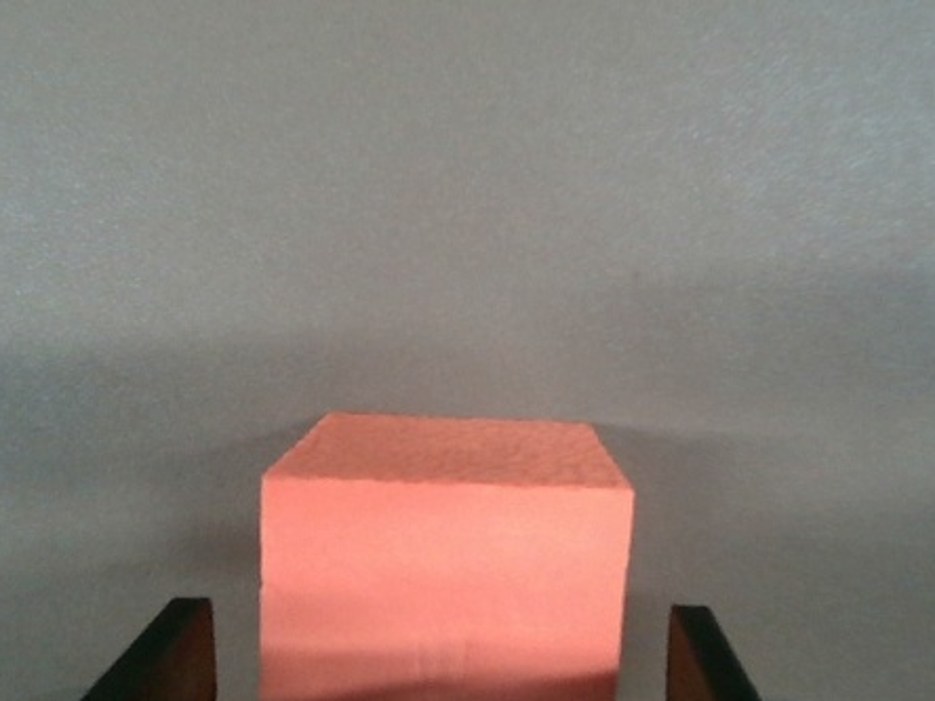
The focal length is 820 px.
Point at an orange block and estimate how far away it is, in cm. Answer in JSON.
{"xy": [447, 556], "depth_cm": 12.6}
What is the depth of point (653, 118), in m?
0.177
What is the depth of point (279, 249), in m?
0.179
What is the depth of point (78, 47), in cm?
17.5
